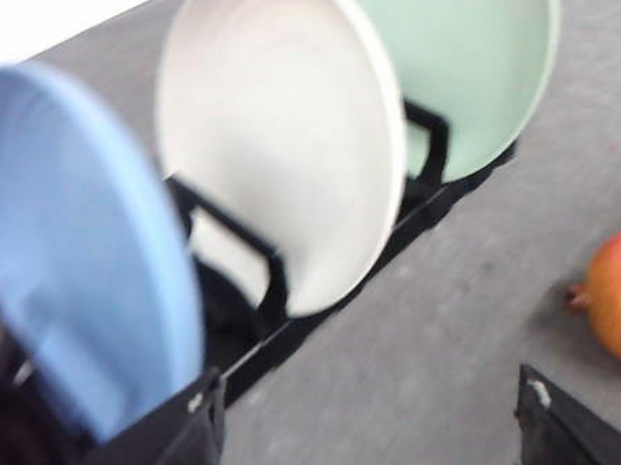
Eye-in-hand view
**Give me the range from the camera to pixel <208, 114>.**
436 millimeters

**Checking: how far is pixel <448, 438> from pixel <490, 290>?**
107 millimeters

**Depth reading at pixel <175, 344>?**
251 millimeters

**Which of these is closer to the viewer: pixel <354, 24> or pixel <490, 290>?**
pixel <354, 24>

